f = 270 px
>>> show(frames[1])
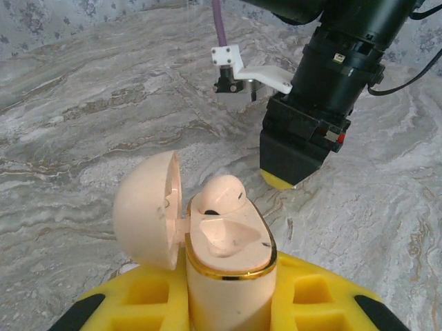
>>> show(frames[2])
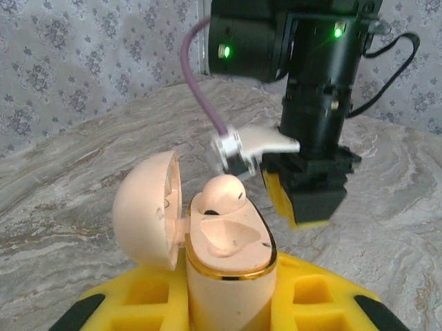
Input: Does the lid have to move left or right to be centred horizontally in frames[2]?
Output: Right
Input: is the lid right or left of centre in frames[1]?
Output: Left
